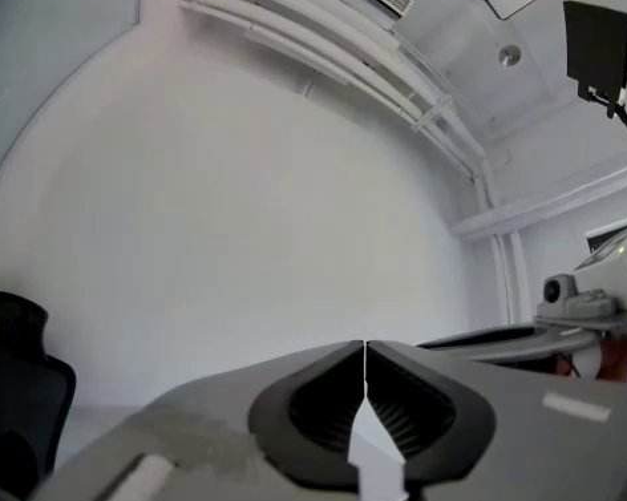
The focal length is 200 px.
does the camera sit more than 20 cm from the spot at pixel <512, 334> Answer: No.
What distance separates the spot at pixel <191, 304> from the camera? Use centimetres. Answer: Depth: 79 cm.
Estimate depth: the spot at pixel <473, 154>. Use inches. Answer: Somewhere near 60 in.
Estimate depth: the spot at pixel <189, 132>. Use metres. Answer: It's about 0.92 m away.
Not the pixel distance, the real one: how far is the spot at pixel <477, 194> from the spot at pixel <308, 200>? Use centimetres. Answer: Close to 182 cm.
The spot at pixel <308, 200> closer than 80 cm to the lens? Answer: No.
